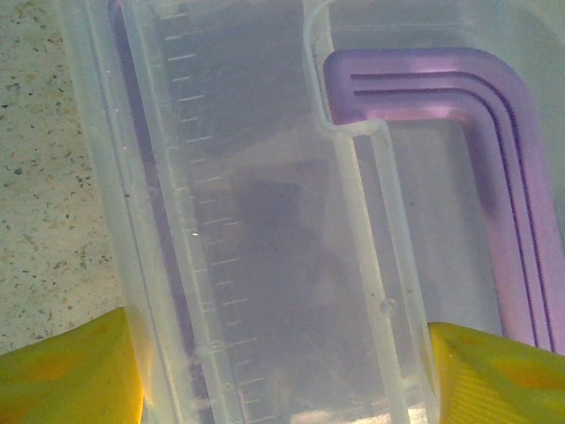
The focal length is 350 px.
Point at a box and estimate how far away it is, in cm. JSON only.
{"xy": [291, 216], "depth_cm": 20.8}
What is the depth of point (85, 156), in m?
0.18
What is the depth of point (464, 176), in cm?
21.8
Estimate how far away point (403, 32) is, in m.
0.23
